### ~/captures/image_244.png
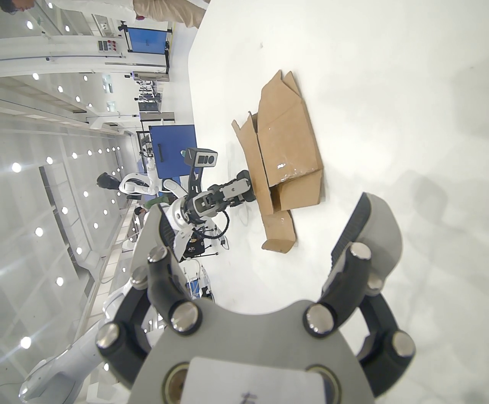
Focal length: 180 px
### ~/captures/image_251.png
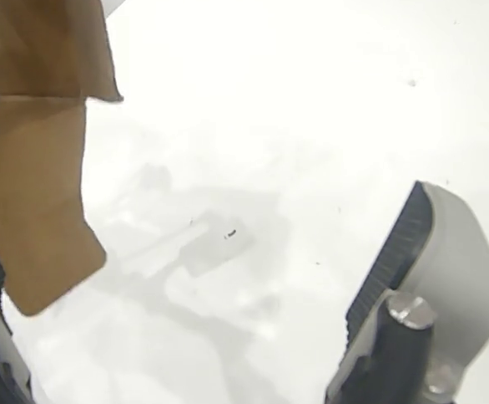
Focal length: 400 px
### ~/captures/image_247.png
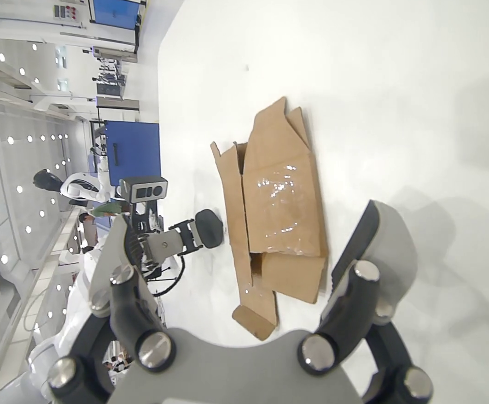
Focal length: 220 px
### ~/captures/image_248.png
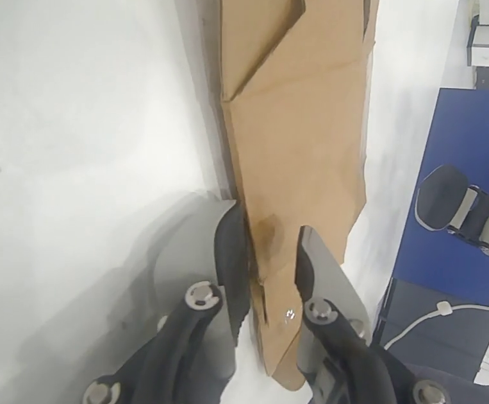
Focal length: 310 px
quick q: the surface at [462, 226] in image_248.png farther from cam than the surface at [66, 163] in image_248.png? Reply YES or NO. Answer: YES
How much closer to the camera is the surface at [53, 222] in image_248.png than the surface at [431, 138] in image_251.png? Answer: 0.277 metres
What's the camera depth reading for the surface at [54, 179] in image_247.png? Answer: Approximately 2.025 metres
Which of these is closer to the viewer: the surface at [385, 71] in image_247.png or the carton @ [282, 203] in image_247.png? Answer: The surface at [385, 71] in image_247.png
